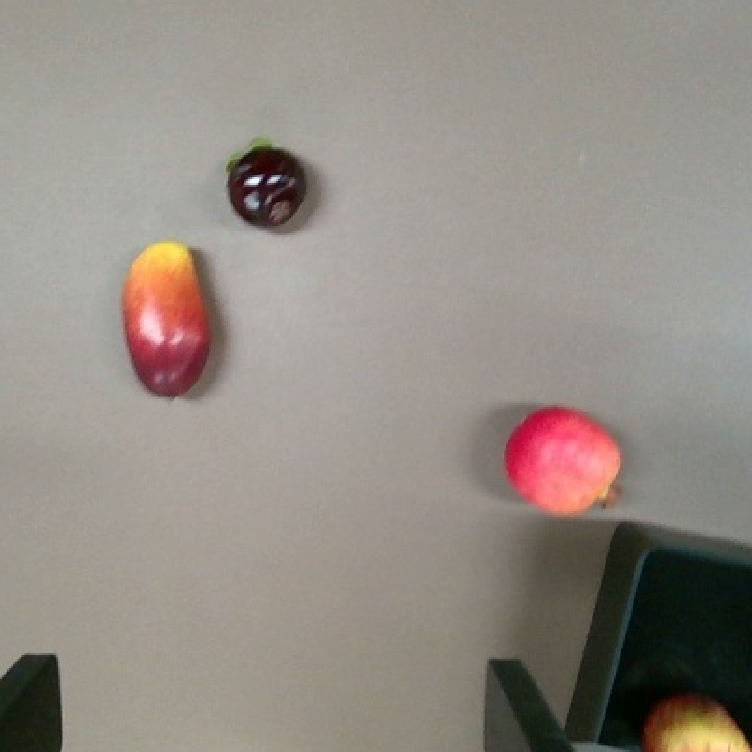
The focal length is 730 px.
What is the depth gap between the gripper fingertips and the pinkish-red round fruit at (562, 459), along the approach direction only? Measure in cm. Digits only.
33.2
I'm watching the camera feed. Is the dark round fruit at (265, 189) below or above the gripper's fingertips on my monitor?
above
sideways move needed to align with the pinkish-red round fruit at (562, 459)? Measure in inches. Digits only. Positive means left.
-7.0
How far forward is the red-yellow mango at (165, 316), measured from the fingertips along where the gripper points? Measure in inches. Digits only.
15.6
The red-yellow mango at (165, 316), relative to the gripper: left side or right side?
left
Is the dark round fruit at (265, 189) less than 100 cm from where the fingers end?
yes
